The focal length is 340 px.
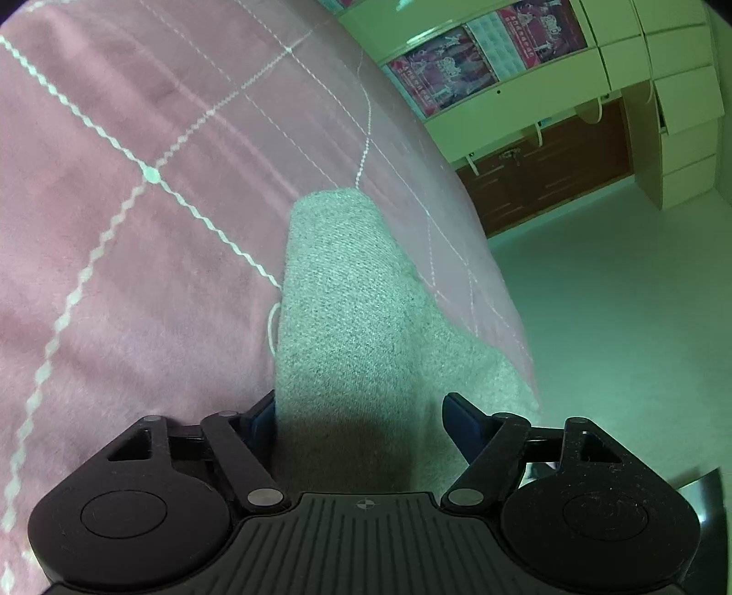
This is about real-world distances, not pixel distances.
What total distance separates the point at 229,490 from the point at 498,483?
0.192 feet

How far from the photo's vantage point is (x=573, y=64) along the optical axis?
3.766 ft

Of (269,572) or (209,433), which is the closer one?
(269,572)

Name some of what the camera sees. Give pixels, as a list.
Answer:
- pants [347,321]
- brown cabinet [548,174]
- white drawstring [269,322]
- pink bedspread [115,229]

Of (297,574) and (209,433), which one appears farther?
(209,433)

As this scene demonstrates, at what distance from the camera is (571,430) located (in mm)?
79

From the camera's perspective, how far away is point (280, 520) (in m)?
0.052

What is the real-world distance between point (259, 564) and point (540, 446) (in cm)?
7.6

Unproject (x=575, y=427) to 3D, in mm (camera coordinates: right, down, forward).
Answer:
(61, 35, 81)

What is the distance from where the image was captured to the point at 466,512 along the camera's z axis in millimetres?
56

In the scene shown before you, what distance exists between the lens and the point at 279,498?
60mm

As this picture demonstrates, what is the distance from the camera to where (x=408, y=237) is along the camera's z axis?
0.352 metres

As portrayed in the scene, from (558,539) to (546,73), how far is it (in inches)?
74.90

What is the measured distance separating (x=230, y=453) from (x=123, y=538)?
3.8cm

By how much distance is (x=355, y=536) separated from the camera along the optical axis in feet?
0.163

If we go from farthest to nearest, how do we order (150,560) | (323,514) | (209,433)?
(209,433) > (323,514) > (150,560)

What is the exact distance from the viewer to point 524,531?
0.045 meters

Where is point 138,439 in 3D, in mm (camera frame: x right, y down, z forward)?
(-63, 37, 74)
